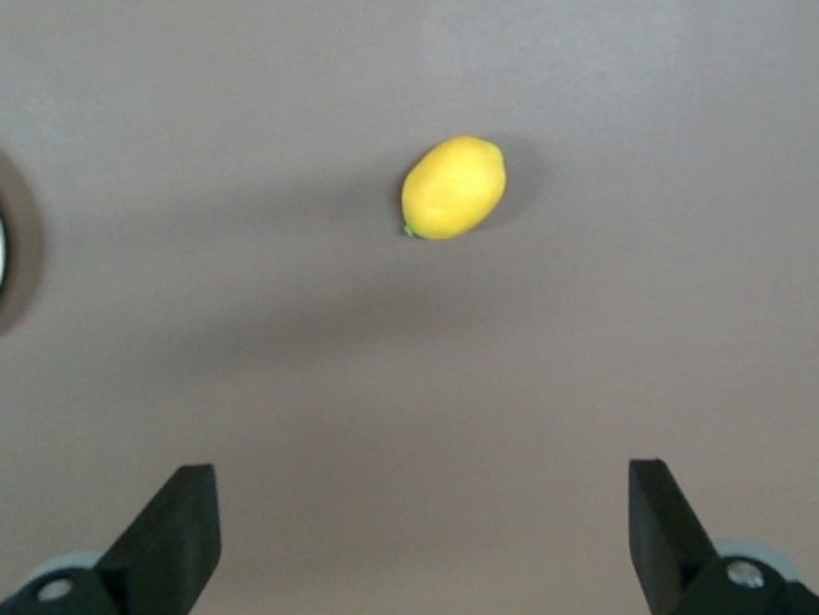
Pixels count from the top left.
[INFO] side offset from the jaws to the lemon: 1 mm right
[INFO] forward gap from the fingertips along the approach axis to the lemon: 343 mm
